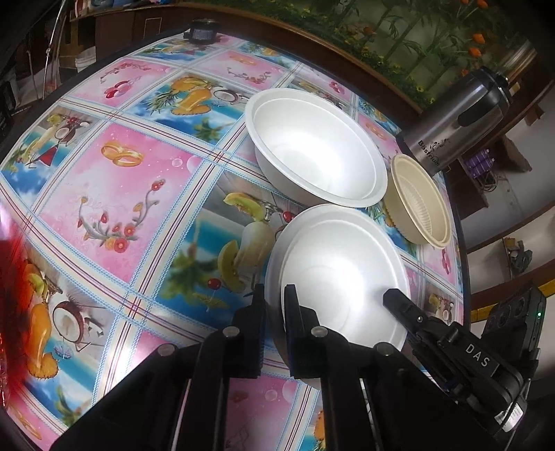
<question>Of point (314, 218) and point (411, 236), which one is farther from the camera?</question>
<answer>point (411, 236)</answer>
<question>I need to know: is point (320, 141) over 20 in from the camera?</question>
<answer>no</answer>
<question>Quick one: point (262, 245) nearer the lens than point (204, 350)?</question>
<answer>no</answer>
<question>distance camera point (123, 135)
Answer in inches.</question>
<answer>approx. 6.0 in</answer>
<question>Estimate the distance between the camera and point (408, 208). Answer in inches.</question>
<answer>approx. 7.8 in</answer>
